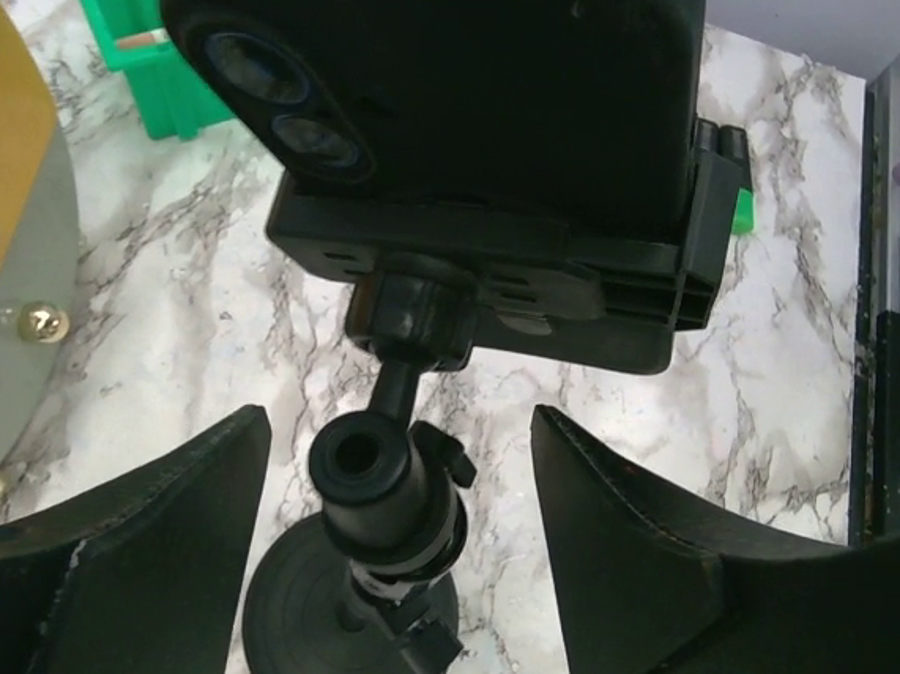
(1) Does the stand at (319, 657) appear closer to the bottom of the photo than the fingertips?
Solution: Yes.
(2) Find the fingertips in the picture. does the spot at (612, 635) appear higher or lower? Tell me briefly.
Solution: In the picture, the spot at (612, 635) appears lower than the fingertips.
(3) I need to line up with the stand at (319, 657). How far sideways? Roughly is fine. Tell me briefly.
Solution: 2 inches left, more or less.
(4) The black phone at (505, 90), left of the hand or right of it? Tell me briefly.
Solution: From what I can see, right.
